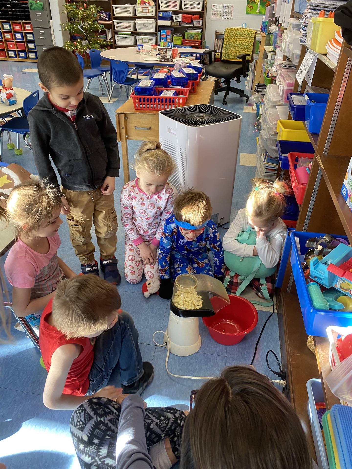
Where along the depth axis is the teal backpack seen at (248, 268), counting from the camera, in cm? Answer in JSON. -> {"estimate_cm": 203.6}
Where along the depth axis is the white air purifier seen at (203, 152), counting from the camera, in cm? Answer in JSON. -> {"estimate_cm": 220.7}
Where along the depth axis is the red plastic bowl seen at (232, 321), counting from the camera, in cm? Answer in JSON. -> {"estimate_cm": 197.4}
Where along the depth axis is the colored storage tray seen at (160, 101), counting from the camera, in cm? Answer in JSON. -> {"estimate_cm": 258.0}
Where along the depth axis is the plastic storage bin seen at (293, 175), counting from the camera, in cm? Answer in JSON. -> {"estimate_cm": 195.5}
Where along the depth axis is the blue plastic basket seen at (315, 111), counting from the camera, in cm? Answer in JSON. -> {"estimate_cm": 175.3}
